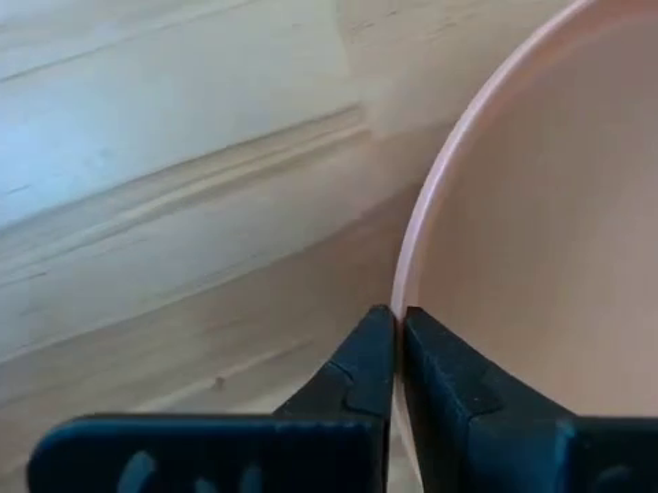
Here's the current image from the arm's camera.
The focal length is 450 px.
The spot at pixel (587, 326) has a depth from the camera of 13 cm.
As far as I can tell, the spot at pixel (447, 245) is 11 cm from the camera.
The spot at pixel (613, 32) lies at roughly 11 cm from the camera.
Relative to the camera, the spot at pixel (19, 110) sits at a depth of 11 cm.
The spot at pixel (587, 58) appears at a camera distance of 11 cm.
The distance from the camera to the spot at pixel (209, 85) is 11 cm.
In the real scene, the spot at pixel (455, 249) and the spot at pixel (19, 110) are separated by 11 cm, point to point.
